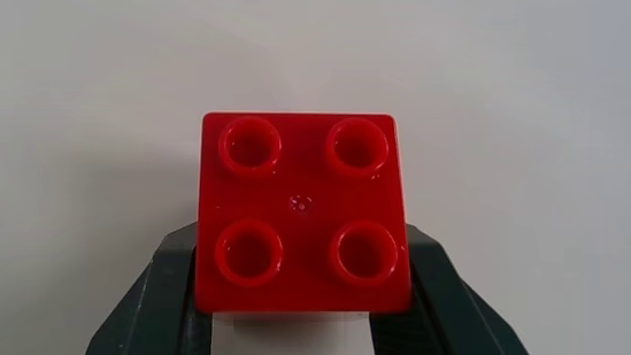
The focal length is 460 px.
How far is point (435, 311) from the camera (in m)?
0.064
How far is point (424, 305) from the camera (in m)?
0.067
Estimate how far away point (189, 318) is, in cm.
6.5
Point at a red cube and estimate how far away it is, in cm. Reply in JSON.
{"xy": [301, 217], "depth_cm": 7.2}
